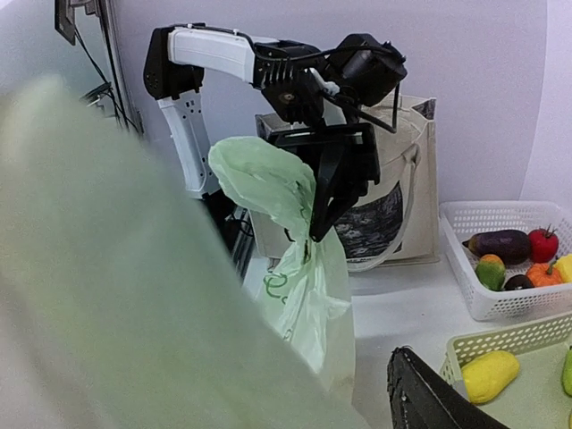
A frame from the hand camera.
- What is the distance between the camera and the white basket seen at 500,299?
a. 9.1 inches
b. 14.1 inches
- b.
- What is the distance between the camera and the spot at pixel 306,274?
a. 36.0 inches
b. 18.7 inches
c. 5.1 inches
d. 9.7 inches
- d.
- What is the distance between the camera and the spot at pixel 358,262?
a. 103.0 inches
b. 33.7 inches
c. 19.2 inches
d. 58.9 inches
- c.
- What is the distance between the camera and the spot at pixel 507,416?
a. 11.0 inches
b. 19.8 inches
- a.
- What is the distance between the camera and the spot at pixel 542,222?
a. 37.0 inches
b. 20.6 inches
- b.
- What is the distance between the camera and the spot at pixel 451,95?
a. 23.5 inches
b. 38.5 inches
- a.
- The white basket seen at 500,299 is how far from the spot at pixel 542,222?
a. 13.4 inches
b. 8.0 inches
- a.
